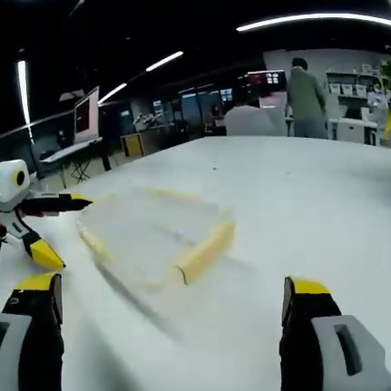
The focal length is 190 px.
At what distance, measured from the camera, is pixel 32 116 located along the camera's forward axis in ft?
11.82

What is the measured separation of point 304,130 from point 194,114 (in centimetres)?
383.7

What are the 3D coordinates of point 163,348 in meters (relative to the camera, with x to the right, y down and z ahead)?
(-0.020, 0.123, 0.117)

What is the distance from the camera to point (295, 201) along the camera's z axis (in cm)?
30.4

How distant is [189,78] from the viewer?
15.598 ft

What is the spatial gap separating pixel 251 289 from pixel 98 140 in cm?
79.8

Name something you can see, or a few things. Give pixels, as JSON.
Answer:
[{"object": "container", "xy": [152, 232]}]

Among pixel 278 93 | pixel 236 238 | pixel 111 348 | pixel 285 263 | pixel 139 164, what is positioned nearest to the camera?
pixel 111 348

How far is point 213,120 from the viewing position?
501.9 centimetres

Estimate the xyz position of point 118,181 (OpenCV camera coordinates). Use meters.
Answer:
(-0.248, -0.044, 0.584)

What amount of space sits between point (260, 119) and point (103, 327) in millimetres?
1498

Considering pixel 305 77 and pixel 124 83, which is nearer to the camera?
pixel 305 77

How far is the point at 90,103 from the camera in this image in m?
0.73

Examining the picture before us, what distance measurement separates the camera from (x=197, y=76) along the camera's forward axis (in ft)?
15.46

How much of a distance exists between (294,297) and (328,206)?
25.8 centimetres

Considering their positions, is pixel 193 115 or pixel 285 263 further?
pixel 193 115

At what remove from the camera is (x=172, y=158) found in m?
0.77

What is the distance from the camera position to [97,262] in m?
0.23
